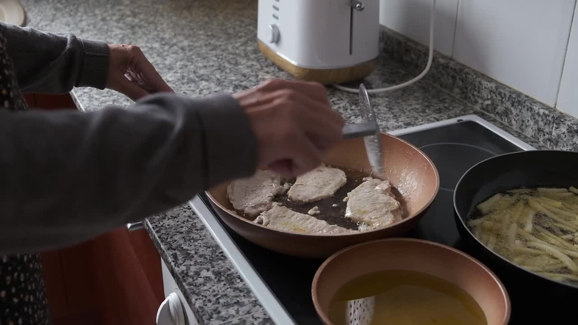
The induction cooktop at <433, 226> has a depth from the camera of 108.8 centimeters.
